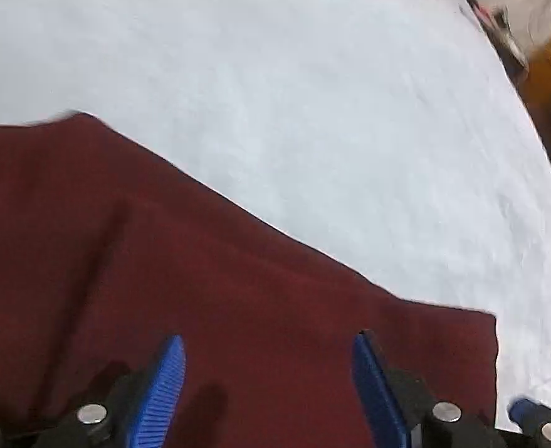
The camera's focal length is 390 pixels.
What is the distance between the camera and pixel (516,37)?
66 inches
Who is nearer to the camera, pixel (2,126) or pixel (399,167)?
pixel (2,126)
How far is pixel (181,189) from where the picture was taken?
9 inches
